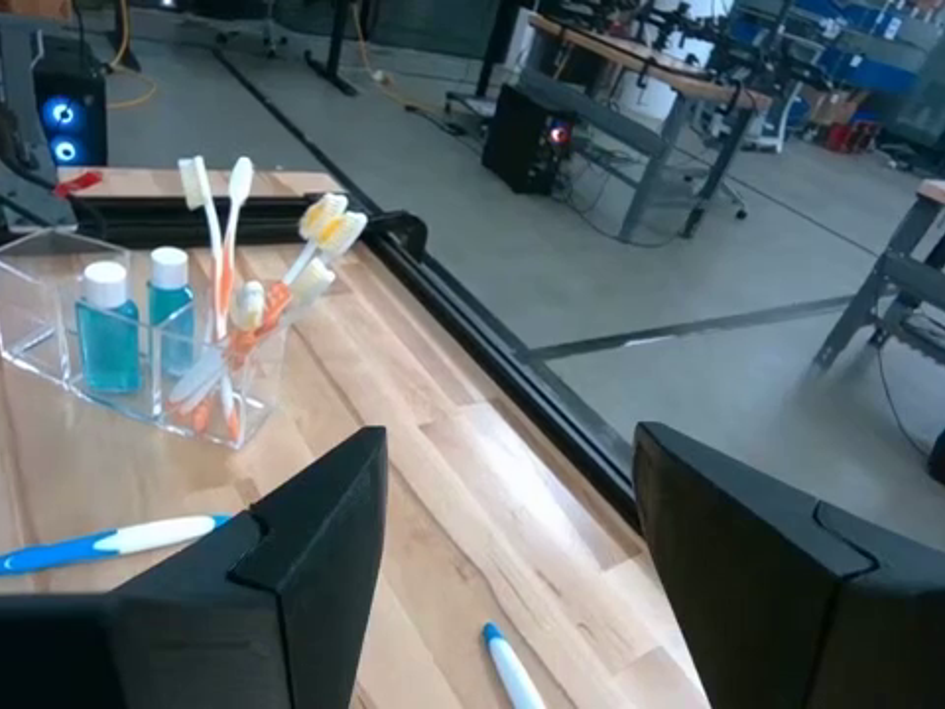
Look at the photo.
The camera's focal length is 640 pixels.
### tell me up or down in the wrist image to point at the white-blue toothbrush
Down

### Give the horizontal offset in the image from the fingertips to the white-blue toothbrush. I need it in cm.
19.3 centimetres to the left

### By how much should the gripper move forward to bring its tips level with the white-blue toothbrush in cm?
About 18.4 centimetres

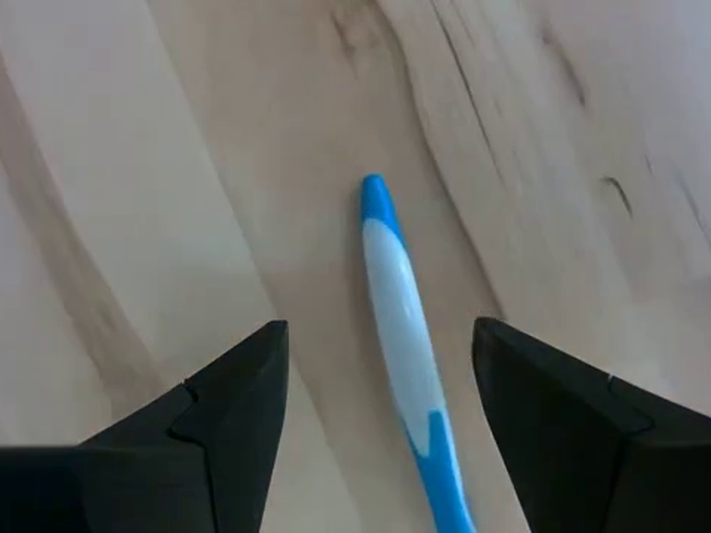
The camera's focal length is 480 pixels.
### Give the horizontal offset in the image from the fingertips to the white-blue toothbrush. I need it in cm.
0.4 centimetres to the right

### By how much should the gripper move forward to bring its tips level with the white-blue toothbrush in cm?
About 0.8 centimetres

